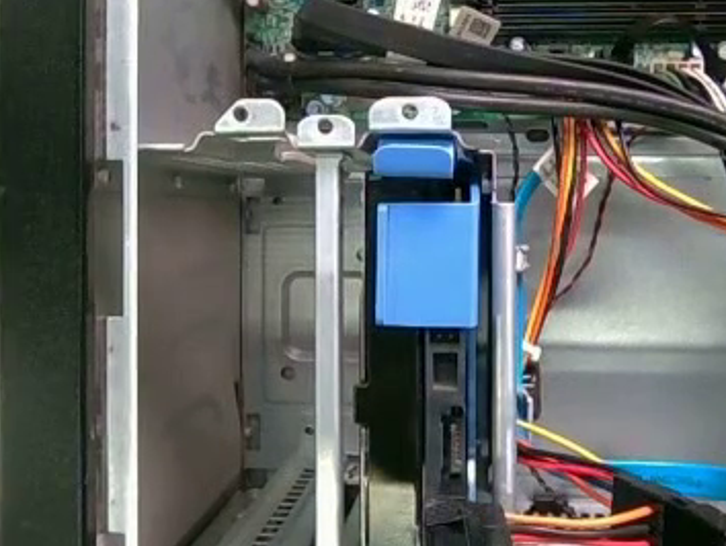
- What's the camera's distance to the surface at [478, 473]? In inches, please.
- 7.2 inches
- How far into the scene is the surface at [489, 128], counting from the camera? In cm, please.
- 31.1 centimetres
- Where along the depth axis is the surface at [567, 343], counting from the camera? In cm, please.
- 32.1 centimetres
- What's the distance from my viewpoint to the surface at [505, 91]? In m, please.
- 0.235 metres
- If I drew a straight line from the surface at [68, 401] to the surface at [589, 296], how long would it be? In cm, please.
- 21.4 centimetres
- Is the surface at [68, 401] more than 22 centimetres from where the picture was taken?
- no
